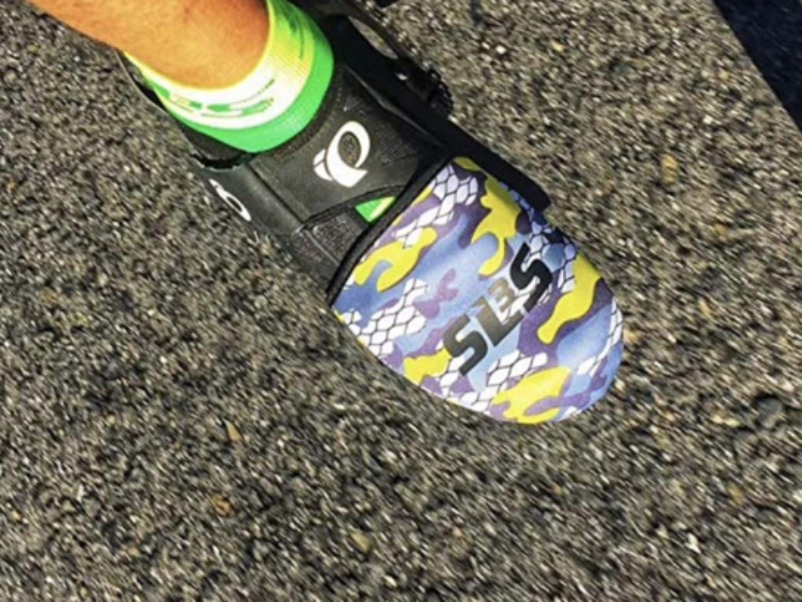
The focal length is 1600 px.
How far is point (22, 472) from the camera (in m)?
0.775
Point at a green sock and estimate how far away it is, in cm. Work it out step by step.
Position in the image: (263, 87)
Edges: (189, 126), (328, 45)
Apparent span = sqrt((328 - 189)**2 + (126 - 45)**2) = 161 px
Actual span ~ 7.2 cm
Depth = focal length * actual span / apparent span = 1600 * 7.2 / 161 = 71.6 cm
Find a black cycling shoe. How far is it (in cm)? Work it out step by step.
Position in the image: (428, 245)
Edges: (127, 68), (600, 396)
Apparent span = sqrt((600 - 127)**2 + (396 - 68)**2) = 576 px
Actual span ~ 26.7 cm
Depth = focal length * actual span / apparent span = 1600 * 26.7 / 576 = 74.2 cm
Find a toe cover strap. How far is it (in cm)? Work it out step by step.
Position in the image: (485, 304)
Edges: (379, 236), (609, 381)
Apparent span = sqrt((609 - 379)**2 + (381 - 236)**2) = 272 px
Actual span ~ 12.6 cm
Depth = focal length * actual span / apparent span = 1600 * 12.6 / 272 = 74.1 cm
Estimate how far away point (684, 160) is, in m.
0.807
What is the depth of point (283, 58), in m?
0.702
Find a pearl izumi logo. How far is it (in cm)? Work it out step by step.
Position in the image: (336, 161)
Edges: (330, 182), (361, 126)
Apparent span = sqrt((361 - 330)**2 + (182 - 126)**2) = 64 px
Actual span ~ 2.9 cm
Depth = focal length * actual span / apparent span = 1600 * 2.9 / 64 = 72.5 cm
